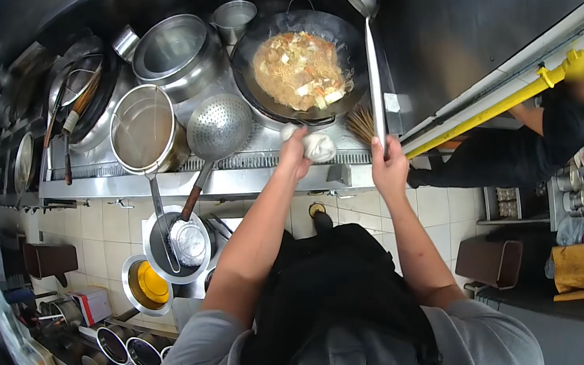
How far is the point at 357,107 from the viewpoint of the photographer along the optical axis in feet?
2.544

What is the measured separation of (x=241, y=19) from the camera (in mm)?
779

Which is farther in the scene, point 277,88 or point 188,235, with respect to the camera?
point 188,235

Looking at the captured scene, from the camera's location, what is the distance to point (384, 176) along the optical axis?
0.454 metres

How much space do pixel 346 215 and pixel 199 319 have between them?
1.294 metres

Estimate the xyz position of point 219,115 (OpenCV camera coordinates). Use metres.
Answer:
(-0.259, -0.231, 0.803)

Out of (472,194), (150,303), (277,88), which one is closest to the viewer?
(277,88)

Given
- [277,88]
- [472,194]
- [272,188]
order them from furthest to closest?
[472,194] → [277,88] → [272,188]

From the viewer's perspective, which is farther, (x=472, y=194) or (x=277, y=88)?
(x=472, y=194)

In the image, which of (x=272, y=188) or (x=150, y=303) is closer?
(x=272, y=188)

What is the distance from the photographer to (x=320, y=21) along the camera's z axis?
0.733 meters

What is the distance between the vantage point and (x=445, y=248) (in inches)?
58.55

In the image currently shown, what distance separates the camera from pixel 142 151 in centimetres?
60.6

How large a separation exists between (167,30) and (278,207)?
0.808m

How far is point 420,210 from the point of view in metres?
1.448

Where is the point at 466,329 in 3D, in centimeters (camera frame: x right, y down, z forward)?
(19.1, 17.3, 18.2)

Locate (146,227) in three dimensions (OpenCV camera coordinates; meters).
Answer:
(-0.590, 0.180, 0.836)

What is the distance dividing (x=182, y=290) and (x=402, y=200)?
100.1cm

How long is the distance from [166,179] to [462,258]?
75.05 inches

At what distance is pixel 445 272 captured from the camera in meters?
0.386

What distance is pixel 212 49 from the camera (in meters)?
0.752

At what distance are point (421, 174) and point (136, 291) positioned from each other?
5.765 ft

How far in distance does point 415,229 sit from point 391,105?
1.766 ft
